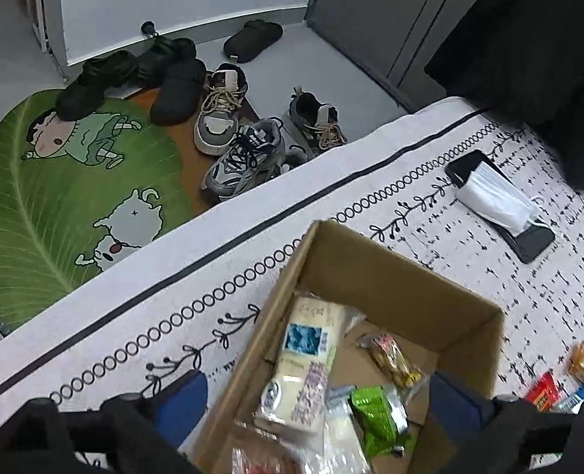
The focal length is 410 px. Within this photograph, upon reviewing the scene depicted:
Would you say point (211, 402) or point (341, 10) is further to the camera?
point (341, 10)

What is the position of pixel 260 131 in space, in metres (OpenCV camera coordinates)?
(-0.070, -0.232, 0.873)

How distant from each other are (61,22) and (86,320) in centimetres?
100.3

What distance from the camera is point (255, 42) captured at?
1.233 m

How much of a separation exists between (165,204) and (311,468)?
0.740m

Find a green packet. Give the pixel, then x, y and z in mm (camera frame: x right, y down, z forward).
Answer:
(376, 417), at (60, 129, 271)

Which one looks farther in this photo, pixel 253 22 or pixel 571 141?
pixel 253 22

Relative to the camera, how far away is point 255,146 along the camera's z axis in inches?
34.53

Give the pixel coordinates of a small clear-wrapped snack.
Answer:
(388, 357)

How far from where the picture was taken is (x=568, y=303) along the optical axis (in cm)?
38.6

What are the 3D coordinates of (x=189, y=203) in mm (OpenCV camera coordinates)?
(-228, -78, 893)

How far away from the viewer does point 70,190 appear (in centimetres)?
85.0

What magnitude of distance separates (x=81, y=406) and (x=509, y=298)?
0.404 metres

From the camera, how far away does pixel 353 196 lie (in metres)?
0.398

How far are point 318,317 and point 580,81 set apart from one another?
464mm

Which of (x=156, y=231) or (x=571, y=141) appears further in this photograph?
(x=156, y=231)

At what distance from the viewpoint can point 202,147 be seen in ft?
3.153

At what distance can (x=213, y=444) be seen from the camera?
0.200m

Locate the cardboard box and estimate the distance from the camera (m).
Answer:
(457, 305), 0.275 m

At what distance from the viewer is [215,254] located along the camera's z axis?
0.340 metres
